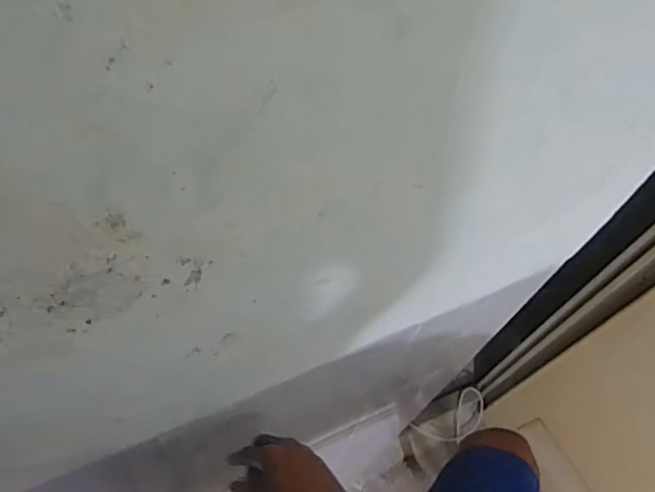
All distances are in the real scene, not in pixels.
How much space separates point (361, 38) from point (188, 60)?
71 millimetres

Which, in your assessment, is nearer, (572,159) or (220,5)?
(220,5)

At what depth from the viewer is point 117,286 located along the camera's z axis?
0.867ft

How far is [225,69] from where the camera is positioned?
189 millimetres

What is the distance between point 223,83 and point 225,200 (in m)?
0.071

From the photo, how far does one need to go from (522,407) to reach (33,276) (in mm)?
2142

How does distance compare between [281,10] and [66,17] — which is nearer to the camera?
[66,17]

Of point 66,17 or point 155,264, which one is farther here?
point 155,264

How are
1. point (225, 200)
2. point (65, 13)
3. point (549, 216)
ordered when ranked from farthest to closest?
point (549, 216)
point (225, 200)
point (65, 13)

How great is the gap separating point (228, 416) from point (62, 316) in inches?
11.88

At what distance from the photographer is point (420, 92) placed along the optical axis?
0.253m

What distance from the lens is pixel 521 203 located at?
43.9 centimetres

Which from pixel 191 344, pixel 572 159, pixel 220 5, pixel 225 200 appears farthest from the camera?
pixel 572 159

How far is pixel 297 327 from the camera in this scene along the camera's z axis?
1.411 ft

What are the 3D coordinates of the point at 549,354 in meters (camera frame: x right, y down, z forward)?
(0.714, 0.358, 1.877)

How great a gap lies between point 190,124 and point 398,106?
0.103 m

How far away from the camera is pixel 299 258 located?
34.0cm

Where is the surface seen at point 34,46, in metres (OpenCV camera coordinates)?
(-0.087, -0.059, 0.144)

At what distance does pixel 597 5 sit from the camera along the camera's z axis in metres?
0.266

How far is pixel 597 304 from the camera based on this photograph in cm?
157.9

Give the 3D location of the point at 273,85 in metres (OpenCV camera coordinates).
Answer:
(-0.023, -0.064, 0.208)

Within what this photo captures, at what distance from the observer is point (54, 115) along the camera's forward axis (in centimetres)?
16.4

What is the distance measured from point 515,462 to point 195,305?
570mm
